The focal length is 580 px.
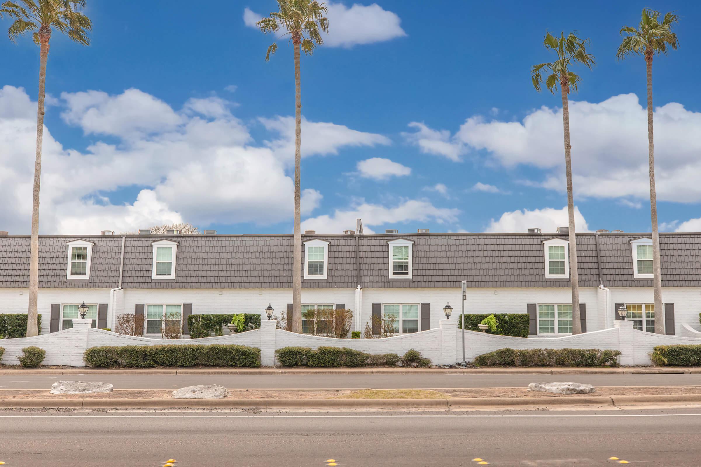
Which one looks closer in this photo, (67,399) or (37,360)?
(67,399)

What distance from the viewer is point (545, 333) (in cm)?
2741

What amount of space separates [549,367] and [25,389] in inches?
678

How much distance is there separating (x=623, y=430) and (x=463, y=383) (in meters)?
7.08

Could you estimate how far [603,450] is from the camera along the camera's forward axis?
27.9 feet

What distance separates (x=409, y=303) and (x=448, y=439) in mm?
18678

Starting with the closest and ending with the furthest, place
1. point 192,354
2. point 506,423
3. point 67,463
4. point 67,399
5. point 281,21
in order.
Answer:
point 67,463
point 506,423
point 67,399
point 192,354
point 281,21

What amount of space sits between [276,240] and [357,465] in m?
21.5

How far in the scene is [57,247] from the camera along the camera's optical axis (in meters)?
28.6

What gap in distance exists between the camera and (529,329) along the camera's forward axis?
26.9 metres

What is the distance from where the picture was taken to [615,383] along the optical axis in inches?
667

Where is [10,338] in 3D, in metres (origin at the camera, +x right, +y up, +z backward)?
(-13.38, -4.15, -23.02)

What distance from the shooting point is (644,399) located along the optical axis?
1277 centimetres

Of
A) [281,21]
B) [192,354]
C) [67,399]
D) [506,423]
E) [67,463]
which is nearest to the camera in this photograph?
[67,463]

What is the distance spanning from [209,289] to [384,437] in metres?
20.0

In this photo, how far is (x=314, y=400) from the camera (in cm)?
1259

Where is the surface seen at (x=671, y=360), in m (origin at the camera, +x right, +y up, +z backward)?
(12.16, -4.82, -22.11)

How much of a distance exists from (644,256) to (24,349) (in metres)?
27.1

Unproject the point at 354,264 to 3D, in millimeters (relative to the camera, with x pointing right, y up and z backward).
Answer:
(189, -1495, -28062)

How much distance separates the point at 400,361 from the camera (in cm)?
2166

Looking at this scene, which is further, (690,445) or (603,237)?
(603,237)

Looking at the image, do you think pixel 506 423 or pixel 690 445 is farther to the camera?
pixel 506 423

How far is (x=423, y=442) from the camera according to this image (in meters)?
9.00
